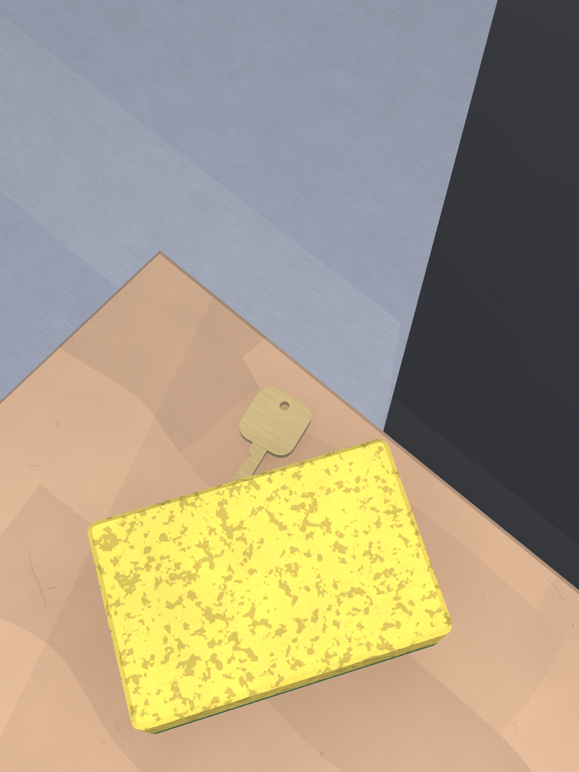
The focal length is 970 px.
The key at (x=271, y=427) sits 15.6 inches from the camera.
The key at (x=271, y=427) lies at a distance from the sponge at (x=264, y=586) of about 3.0 inches.
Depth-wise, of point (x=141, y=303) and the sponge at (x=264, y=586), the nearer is the sponge at (x=264, y=586).
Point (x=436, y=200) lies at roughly 58.8 inches from the camera.
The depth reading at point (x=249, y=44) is 63.2 inches.
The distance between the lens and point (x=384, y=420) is 53.6 inches.
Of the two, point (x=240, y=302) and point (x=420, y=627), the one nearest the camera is point (x=420, y=627).
